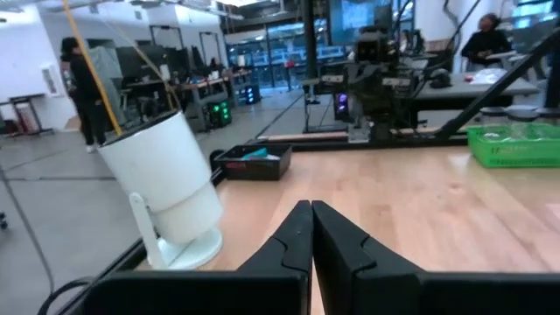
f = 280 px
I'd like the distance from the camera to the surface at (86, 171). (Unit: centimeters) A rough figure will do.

316

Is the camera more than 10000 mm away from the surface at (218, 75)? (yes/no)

no

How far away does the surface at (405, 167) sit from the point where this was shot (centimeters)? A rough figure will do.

58

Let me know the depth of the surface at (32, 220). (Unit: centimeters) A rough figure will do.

226

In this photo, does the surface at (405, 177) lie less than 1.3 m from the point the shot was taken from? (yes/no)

yes

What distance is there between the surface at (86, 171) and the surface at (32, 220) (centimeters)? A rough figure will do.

98

